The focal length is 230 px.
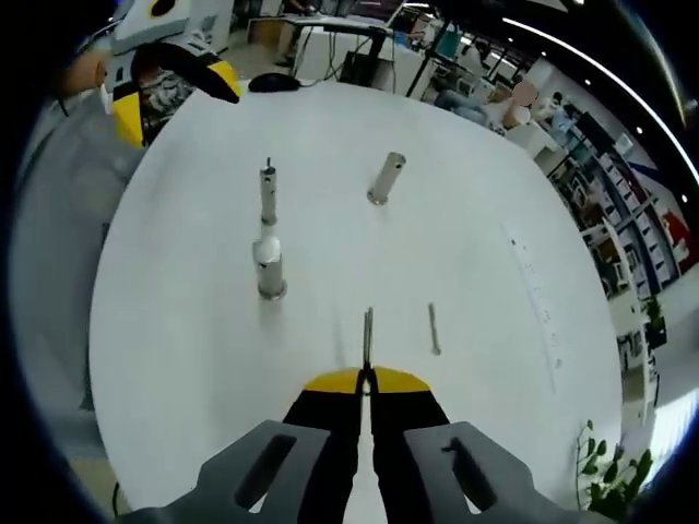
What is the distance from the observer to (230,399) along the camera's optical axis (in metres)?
0.136

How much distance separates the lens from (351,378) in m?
0.097

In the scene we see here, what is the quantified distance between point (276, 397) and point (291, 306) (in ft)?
0.253

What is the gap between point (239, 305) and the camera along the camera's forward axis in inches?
6.77

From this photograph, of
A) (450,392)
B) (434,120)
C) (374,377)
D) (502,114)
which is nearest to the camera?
(374,377)

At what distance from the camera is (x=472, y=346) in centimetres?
21.7

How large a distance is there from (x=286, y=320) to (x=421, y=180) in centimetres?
26.7

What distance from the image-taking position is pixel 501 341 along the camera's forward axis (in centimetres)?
23.2

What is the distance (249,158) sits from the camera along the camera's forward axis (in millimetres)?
246

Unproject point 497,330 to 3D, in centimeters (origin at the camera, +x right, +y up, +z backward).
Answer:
(16.5, -7.6, -23.7)

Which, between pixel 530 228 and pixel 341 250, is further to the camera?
pixel 530 228

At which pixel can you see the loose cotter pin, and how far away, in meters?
(433, 328), 0.214 meters

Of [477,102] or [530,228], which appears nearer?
[530,228]

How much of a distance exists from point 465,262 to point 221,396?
0.962ft

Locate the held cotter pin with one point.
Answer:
(368, 332)

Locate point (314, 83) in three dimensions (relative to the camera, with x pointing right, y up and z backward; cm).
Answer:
(-10.8, 42.4, -40.3)

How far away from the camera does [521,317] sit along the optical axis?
261 millimetres

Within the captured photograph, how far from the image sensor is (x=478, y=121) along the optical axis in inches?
61.18

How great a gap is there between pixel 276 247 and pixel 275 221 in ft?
0.301
